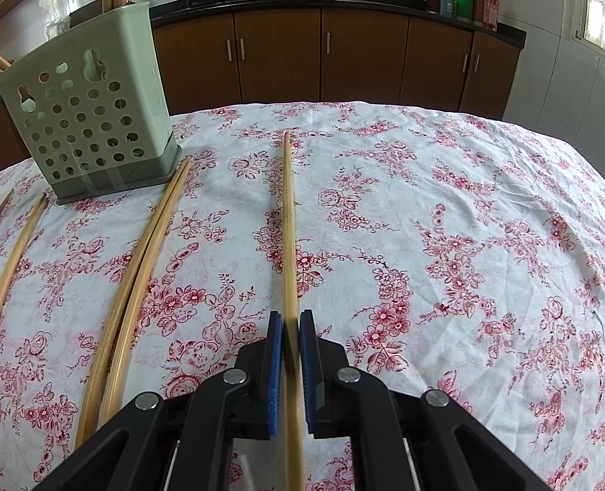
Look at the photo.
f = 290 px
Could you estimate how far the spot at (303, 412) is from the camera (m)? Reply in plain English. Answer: The depth of the spot at (303, 412) is 0.098 meters.
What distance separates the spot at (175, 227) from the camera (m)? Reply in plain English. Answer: The camera sees the spot at (175, 227) at a depth of 0.166 meters.
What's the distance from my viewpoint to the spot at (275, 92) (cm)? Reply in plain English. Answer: The distance from the camera to the spot at (275, 92) is 117.2 centimeters.
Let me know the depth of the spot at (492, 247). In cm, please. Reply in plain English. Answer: Looking through the camera, the spot at (492, 247) is about 15.8 centimeters away.
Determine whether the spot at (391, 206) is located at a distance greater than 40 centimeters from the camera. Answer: no
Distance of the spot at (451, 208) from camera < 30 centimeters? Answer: yes
